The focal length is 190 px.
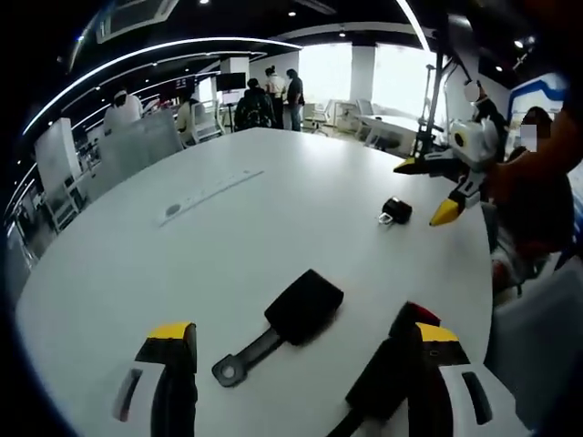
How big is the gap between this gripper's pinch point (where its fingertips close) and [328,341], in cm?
8.1

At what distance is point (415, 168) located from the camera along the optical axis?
0.872 ft

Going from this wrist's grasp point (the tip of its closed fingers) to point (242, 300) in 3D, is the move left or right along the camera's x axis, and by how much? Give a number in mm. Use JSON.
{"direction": "left", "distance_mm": 70}

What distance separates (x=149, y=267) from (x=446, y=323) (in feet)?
1.412

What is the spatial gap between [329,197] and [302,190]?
5.7cm

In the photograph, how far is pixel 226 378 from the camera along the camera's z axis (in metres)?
0.137

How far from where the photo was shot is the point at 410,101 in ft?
9.360

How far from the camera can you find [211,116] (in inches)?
85.83

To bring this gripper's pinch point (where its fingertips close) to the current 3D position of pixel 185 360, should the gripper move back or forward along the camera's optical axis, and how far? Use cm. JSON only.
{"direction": "back", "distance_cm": 5.6}

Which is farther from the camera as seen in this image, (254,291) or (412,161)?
(412,161)

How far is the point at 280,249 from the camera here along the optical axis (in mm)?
268

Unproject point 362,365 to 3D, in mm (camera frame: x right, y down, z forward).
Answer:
(61, 131, 150)

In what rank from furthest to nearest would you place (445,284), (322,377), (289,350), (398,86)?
(398,86)
(445,284)
(289,350)
(322,377)

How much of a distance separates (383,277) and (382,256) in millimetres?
37

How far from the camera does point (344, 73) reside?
323.5 centimetres

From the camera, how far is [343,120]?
3.590 m

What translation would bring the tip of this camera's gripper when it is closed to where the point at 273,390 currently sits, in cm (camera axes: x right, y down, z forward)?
(-2.8, 8.7, 1.9)

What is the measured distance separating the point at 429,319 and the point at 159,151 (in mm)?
1092

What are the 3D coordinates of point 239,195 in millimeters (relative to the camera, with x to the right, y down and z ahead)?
(-125, -77, 378)

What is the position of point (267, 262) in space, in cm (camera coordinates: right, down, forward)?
(-4.3, 4.0, 25.1)

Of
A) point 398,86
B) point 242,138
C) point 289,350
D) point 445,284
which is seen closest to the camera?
point 289,350

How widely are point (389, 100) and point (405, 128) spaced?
9.078ft

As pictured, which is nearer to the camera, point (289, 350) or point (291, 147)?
point (289, 350)

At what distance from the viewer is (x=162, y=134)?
683 mm

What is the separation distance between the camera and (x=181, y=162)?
1.893 ft

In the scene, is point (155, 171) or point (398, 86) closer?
point (155, 171)

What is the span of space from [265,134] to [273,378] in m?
0.879
